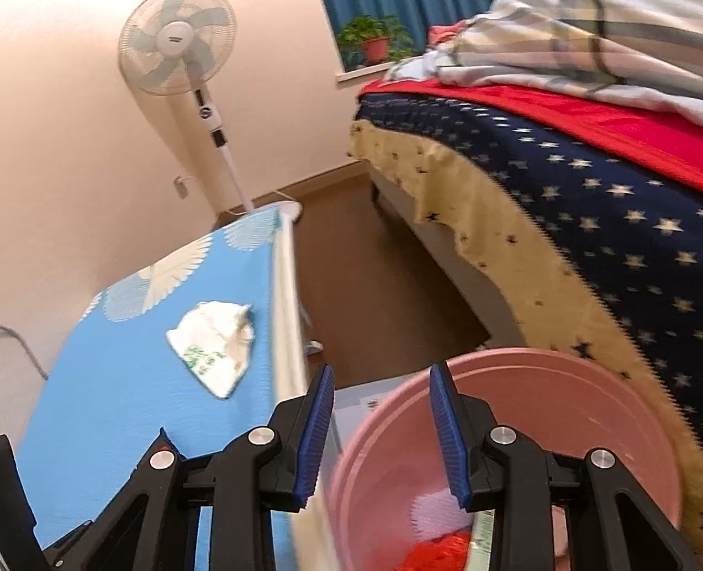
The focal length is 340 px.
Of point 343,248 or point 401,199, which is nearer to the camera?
point 401,199

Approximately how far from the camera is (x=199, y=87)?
1031mm

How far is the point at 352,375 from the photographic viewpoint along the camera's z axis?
695 millimetres

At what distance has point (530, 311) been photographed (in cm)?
31.0

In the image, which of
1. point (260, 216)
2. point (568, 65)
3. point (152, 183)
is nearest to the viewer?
point (568, 65)

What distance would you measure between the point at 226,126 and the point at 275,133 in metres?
0.230

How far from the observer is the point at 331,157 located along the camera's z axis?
150.3 centimetres

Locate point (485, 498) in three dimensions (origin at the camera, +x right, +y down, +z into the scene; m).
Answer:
(0.028, 0.047, 0.059)

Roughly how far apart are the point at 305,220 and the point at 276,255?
971 millimetres

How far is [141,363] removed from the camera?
34.5 centimetres

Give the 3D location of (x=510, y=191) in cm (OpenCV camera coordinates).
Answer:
(14.6, -8.9, 28.3)

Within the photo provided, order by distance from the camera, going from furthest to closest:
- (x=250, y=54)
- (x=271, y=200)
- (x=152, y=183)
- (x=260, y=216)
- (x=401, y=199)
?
1. (x=271, y=200)
2. (x=250, y=54)
3. (x=152, y=183)
4. (x=401, y=199)
5. (x=260, y=216)

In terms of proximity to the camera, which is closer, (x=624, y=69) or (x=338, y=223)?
(x=624, y=69)

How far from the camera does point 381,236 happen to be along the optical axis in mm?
1106

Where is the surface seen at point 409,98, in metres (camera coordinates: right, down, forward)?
(0.096, -0.330, 0.528)

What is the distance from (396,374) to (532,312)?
397 millimetres

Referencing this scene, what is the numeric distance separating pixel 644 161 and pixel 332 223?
117.0 centimetres

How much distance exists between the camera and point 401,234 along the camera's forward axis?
1.078m

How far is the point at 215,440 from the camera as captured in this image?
23.0cm

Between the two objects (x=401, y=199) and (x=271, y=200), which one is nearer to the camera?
(x=401, y=199)

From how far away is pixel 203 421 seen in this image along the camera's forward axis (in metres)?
0.249

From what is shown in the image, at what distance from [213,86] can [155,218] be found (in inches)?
26.66

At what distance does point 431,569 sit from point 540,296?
0.292 meters
